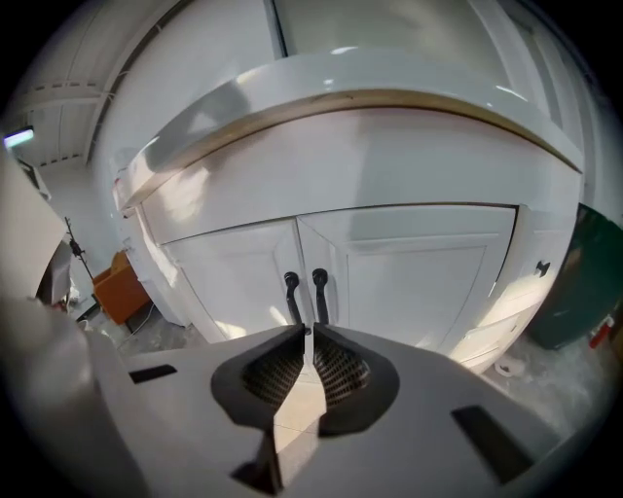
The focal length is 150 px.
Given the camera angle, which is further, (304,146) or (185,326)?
(185,326)

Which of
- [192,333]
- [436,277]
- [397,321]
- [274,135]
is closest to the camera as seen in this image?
[274,135]

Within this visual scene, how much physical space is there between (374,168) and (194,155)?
7.36 inches

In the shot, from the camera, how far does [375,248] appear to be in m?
0.147

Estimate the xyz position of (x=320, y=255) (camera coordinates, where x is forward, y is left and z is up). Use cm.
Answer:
(16.2, -1.0, -0.6)

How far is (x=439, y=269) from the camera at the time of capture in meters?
0.142

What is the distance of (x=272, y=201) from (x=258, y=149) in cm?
5.4

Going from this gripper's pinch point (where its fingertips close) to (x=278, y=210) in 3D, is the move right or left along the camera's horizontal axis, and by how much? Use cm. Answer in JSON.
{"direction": "left", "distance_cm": 2.7}

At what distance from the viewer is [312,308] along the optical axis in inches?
7.86

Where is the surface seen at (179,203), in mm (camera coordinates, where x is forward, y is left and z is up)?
(160, 186, 65)

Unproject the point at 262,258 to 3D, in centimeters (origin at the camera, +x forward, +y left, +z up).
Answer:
(17.7, 6.2, -1.1)

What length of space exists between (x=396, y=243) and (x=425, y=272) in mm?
58

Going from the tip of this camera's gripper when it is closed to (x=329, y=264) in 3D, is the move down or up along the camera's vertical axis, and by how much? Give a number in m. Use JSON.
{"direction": "up", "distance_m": 0.037}

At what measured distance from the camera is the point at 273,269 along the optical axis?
0.182 meters

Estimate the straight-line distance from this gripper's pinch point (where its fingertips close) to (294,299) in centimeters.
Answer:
7.3

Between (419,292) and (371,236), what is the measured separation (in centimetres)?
10.4

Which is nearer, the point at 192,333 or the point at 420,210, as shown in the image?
the point at 420,210

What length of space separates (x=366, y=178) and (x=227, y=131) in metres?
0.136

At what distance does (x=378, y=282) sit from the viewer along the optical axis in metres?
0.164

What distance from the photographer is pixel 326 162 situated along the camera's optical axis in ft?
0.391

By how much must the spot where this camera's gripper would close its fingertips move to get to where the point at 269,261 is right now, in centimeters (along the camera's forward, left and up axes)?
(7.1, 4.6, 3.9)

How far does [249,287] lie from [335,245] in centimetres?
14.1

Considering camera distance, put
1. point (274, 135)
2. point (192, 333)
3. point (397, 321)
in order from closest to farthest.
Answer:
1. point (274, 135)
2. point (397, 321)
3. point (192, 333)

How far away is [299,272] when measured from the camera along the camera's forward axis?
0.581ft

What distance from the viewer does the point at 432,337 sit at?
0.635ft

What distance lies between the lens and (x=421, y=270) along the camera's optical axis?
0.483ft

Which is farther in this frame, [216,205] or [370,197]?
[216,205]
